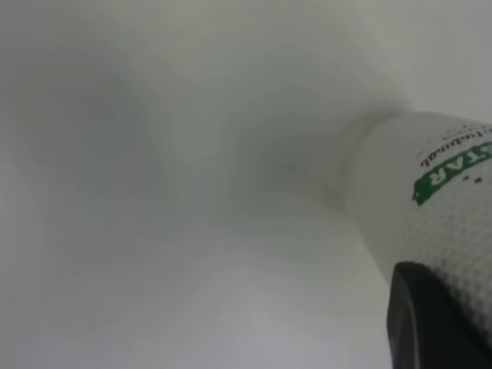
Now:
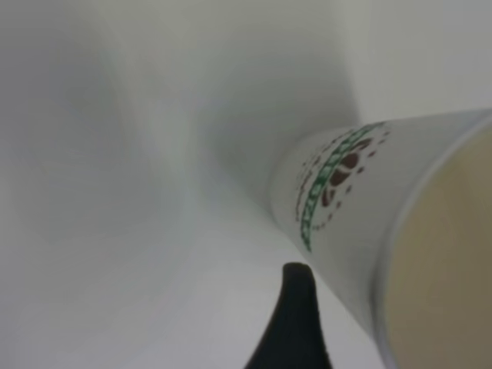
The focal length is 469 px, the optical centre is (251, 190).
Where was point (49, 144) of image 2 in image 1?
[53, 132]
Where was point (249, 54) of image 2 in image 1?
[271, 29]
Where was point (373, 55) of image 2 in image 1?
[407, 29]
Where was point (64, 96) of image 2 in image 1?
[69, 78]
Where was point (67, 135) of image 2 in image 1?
[73, 121]
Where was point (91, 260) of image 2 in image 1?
[101, 258]
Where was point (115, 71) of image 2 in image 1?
[124, 49]
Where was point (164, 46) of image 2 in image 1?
[178, 21]
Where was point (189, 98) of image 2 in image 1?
[205, 79]
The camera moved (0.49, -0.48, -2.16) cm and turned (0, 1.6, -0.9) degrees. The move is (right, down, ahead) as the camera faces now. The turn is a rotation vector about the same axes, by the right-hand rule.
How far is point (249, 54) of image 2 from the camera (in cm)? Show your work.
Match in image 1: (271, 29)
Lens distortion: small
Without the rotation = (271, 29) rotated by (0, -1.6, 0.9) degrees = (260, 29)
Disparity in y = 29 - 54 = -25 px
Pixels from centre = 29 - 190 = -161 px
Depth = (focal length · move down - pixels from centre · move ahead) / disparity = (469 · (-0.48) - (-161) · (-2.16)) / (-25) = (-225.12 - 347.76) / (-25) = -572.88 / (-25) = 22.9 cm
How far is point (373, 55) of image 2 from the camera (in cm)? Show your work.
Match in image 1: (407, 29)
Lens distortion: small
Without the rotation = (407, 29) rotated by (0, -1.6, 0.9) degrees = (395, 33)
Disparity in x = 395 - 373 = 22 px
Pixels from centre = 395 - 251 = 144 px
Depth = (focal length · move right - pixels from centre · move ahead) / disparity = (469 · 0.49 - 144 · (-2.16)) / 22 = (229.81 - (-311.04)) / 22 = 540.85 / 22 = 24.6 cm
